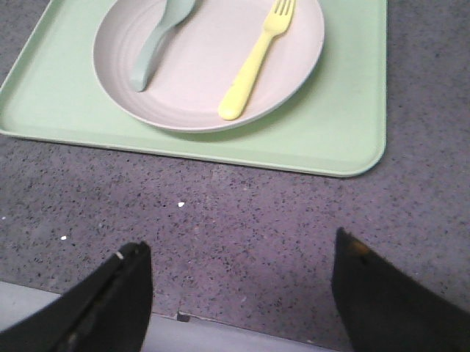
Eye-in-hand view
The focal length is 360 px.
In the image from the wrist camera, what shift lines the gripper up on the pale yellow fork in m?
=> left by 0.005 m / up by 0.008 m
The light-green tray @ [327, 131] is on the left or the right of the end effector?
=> right
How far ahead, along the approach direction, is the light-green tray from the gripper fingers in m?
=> 0.208 m
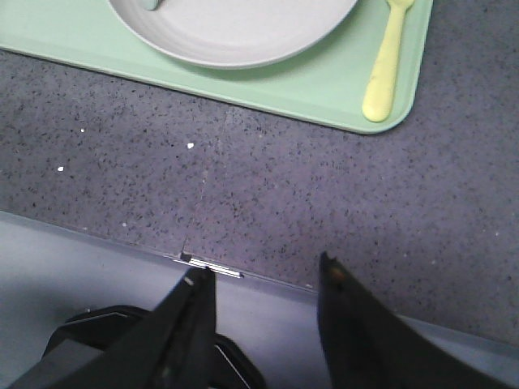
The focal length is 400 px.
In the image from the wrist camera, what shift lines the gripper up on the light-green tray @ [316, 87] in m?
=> right by 0.044 m / up by 0.031 m
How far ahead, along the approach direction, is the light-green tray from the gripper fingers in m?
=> 0.234 m
